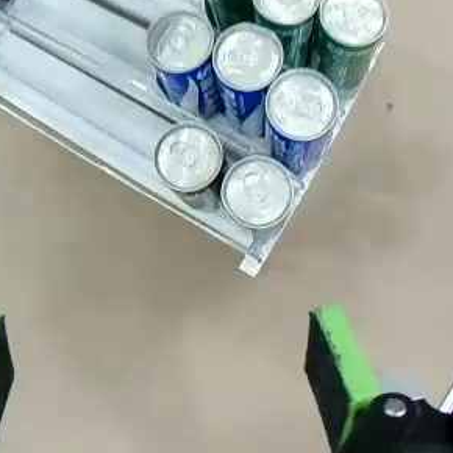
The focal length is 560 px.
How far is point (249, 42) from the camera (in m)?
0.404
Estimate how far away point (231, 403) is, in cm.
48.0
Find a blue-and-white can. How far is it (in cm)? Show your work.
Location: (180, 36)
Edges: (156, 68), (211, 62)
Apparent span = √((211 - 156)² + (68 - 62)²) = 55 px
Real span ≈ 4.1 cm
Depth = focal length × real span / apparent span = 560 × 4.1 / 55 = 41.7 cm
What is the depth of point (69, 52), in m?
0.580
